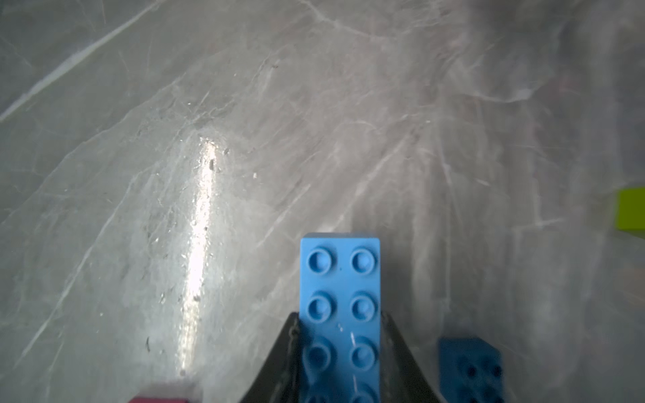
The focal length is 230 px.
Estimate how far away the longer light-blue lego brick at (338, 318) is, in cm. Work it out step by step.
True size ≈ 3.0 cm
Opposite edges: (299, 318), (380, 318)
Size in pixels = 380 − 299 = 81 px
Depth = focal length × true size / size in pixels = 230 × 3.0 / 81 = 8.5 cm
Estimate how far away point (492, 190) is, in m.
0.17
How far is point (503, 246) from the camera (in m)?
0.17
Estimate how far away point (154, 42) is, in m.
0.16
